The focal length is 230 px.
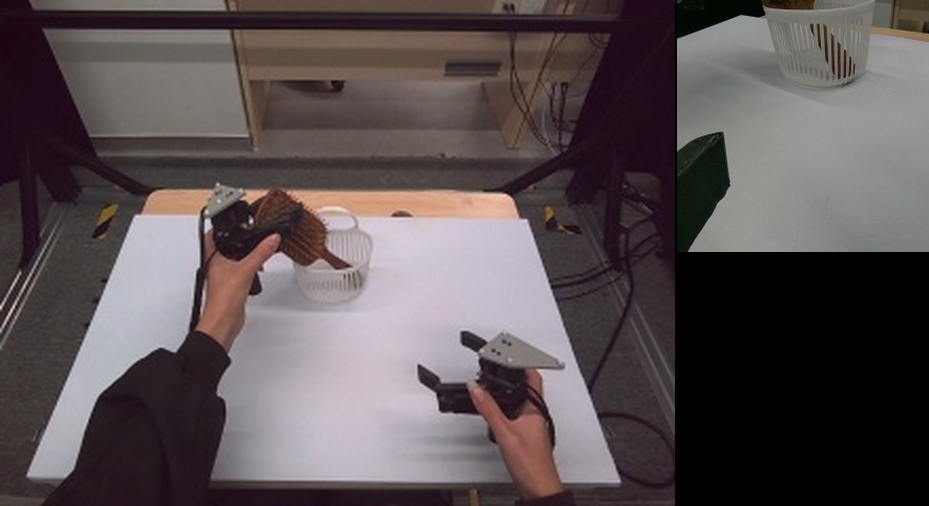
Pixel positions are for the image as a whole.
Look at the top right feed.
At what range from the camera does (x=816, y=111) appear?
0.864 ft

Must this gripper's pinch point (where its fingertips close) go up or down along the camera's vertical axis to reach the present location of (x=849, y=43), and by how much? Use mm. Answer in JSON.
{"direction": "up", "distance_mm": 102}

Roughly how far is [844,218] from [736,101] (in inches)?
8.20

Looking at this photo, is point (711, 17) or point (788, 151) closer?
point (788, 151)

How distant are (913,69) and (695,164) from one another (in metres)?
0.31

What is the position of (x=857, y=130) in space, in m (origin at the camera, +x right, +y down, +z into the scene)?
(0.055, 0.005, 0.230)

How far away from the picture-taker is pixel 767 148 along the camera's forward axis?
22.8 cm

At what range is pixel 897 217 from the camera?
0.514 feet

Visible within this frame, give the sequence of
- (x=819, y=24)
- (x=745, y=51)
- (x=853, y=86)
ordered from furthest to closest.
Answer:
(x=745, y=51) > (x=853, y=86) > (x=819, y=24)

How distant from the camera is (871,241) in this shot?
147 millimetres

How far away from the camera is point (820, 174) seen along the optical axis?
19.4cm

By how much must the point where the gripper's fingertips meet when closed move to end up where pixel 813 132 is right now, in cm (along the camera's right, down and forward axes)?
(-0.2, 0.1, 12.5)

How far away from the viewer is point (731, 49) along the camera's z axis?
0.45 m

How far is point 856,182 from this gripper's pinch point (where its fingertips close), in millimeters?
87

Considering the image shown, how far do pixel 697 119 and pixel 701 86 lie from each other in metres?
0.09

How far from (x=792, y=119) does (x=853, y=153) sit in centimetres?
8.4

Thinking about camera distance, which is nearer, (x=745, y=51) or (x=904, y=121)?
(x=904, y=121)

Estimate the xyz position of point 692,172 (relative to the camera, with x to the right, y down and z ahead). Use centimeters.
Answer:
(-3.4, 1.4, 7.1)

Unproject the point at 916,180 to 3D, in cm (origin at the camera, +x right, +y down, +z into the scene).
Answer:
(9.0, 4.4, 17.7)

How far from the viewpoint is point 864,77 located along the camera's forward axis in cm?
30.9

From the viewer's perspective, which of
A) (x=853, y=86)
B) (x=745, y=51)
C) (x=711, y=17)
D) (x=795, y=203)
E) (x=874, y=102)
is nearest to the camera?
(x=795, y=203)

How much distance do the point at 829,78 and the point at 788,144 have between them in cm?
10.7

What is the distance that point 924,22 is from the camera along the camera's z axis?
69.29 inches

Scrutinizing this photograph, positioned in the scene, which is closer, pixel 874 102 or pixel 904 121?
pixel 904 121

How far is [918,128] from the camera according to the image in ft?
0.72

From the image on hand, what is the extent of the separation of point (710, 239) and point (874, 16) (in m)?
1.56

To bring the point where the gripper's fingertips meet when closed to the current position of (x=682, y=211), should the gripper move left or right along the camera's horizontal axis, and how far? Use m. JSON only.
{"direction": "left", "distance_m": 0.048}
